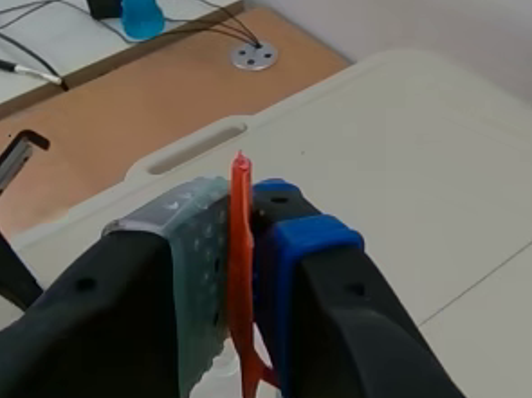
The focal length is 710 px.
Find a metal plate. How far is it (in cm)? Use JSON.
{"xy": [249, 58], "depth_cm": 112.4}
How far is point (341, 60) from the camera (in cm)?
110.8
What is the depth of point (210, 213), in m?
0.116
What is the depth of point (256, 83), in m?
1.076
